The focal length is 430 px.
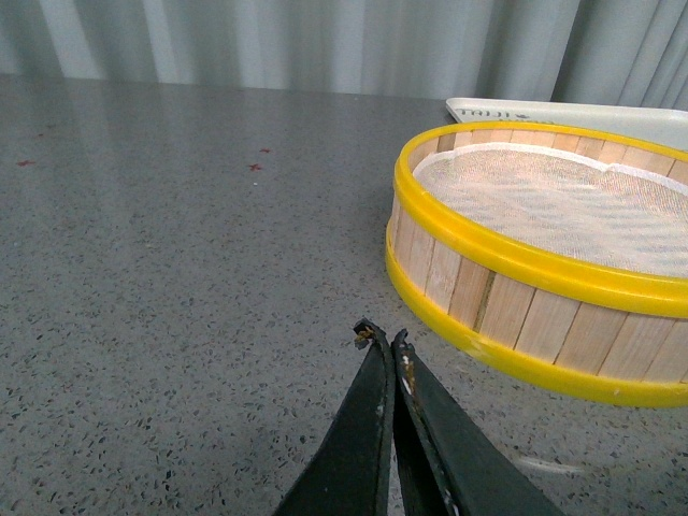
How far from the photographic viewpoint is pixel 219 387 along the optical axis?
189 mm

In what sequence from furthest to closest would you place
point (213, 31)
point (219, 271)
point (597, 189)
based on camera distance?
point (213, 31) → point (597, 189) → point (219, 271)

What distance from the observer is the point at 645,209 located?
30.2 centimetres

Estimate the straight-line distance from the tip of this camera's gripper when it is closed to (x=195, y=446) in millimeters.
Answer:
104

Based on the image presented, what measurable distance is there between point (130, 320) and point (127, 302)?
1.6 centimetres

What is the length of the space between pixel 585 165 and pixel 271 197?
0.25 meters

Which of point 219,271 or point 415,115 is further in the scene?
point 415,115

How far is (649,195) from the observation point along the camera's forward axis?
12.19 inches

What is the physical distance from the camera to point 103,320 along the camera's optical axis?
0.724 ft

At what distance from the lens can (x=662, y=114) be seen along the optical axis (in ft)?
2.06

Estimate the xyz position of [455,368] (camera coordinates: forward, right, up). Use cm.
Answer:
(20.7, 5.4, -5.0)

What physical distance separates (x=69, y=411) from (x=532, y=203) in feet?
0.97

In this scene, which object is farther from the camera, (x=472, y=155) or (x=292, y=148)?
(x=292, y=148)

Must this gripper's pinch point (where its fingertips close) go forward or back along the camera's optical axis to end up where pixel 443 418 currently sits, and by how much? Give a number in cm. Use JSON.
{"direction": "back", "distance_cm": 2.9}

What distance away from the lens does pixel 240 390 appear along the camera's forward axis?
18.7 cm

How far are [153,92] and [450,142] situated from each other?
1.698ft

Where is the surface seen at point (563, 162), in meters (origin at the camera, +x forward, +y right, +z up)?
(0.341, 0.176, 0.081)

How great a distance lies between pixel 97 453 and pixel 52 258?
156 mm

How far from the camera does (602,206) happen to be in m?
0.30

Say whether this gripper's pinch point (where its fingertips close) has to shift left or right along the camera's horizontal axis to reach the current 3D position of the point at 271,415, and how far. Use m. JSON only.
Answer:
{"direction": "left", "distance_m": 0.039}

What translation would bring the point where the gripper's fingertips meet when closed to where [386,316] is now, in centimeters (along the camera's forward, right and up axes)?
(13.4, 1.5, -0.7)

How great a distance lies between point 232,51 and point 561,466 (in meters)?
0.70

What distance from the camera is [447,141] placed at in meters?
0.32

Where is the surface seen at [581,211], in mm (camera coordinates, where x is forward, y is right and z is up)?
(295, 164, 37)

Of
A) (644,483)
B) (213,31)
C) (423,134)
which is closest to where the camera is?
(644,483)

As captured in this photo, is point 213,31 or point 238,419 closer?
point 238,419

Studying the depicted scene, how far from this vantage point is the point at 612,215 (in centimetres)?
29.2
